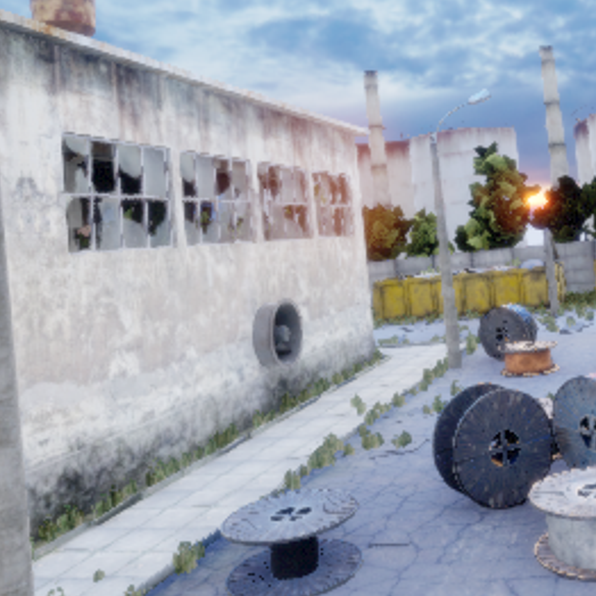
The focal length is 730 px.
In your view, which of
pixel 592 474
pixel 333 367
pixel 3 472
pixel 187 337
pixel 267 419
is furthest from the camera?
pixel 333 367

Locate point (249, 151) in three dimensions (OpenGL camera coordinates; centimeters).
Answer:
(-143, 470, -2360)

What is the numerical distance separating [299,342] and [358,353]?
640cm

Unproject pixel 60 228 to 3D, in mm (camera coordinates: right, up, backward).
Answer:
(-4747, 1566, -16673)

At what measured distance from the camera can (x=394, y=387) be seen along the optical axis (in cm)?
2559

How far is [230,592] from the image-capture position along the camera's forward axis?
1196cm

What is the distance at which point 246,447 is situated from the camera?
20.7 meters

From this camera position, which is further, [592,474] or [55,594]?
[55,594]

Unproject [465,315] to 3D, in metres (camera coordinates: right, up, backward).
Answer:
(10.35, -1.06, -44.26)

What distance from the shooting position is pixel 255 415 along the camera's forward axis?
74.4 feet

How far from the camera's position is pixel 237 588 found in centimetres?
1207

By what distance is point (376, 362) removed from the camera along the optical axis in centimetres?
3055

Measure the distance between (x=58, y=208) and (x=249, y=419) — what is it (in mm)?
9069

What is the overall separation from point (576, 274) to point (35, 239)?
39.8m

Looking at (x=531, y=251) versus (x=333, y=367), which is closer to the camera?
(x=333, y=367)

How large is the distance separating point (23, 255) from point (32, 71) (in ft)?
12.5

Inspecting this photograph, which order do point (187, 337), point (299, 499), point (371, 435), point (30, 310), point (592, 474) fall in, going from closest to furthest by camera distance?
point (592, 474)
point (299, 499)
point (30, 310)
point (371, 435)
point (187, 337)

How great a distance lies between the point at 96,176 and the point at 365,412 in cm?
2048

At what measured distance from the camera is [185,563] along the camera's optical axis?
43.4ft

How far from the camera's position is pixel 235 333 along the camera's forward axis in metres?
22.5

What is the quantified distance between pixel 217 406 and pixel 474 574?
11.5 m

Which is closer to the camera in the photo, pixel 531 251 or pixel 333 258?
pixel 333 258

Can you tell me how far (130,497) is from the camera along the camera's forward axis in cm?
1745
